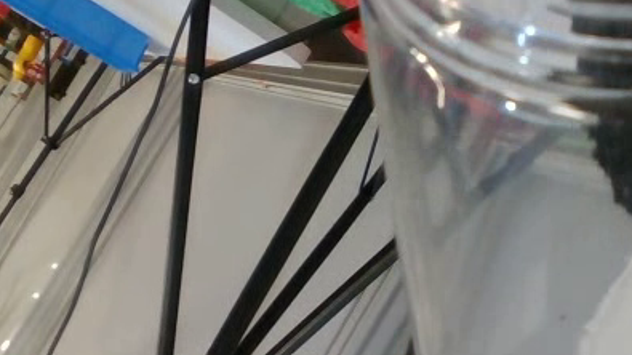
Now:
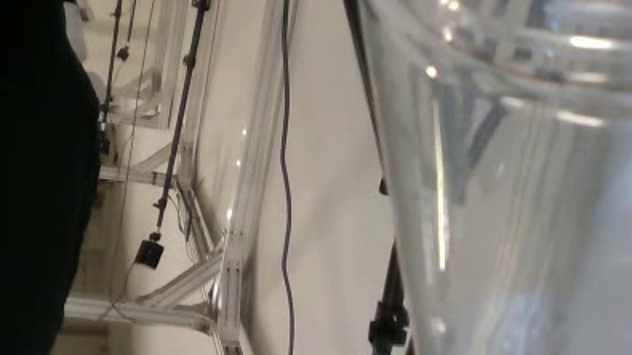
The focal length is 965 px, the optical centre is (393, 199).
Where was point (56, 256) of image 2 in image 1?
out of view
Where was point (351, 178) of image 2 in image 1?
out of view
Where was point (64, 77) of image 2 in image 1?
out of view
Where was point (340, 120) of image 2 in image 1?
[148, 300]
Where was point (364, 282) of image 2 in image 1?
out of view
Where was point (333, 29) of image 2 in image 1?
hidden
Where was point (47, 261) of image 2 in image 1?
out of view
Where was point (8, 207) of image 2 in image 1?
out of view
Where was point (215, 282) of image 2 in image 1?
out of view
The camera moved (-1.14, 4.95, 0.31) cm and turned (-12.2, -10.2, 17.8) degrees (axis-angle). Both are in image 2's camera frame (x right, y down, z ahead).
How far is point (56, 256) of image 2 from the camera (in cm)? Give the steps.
Same point in image 1: out of view, so can't triangulate
Depth by eye ≈ 77.8 cm
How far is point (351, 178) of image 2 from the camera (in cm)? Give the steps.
Same point in image 1: out of view, so can't triangulate
Depth by eye ≈ 241.9 cm
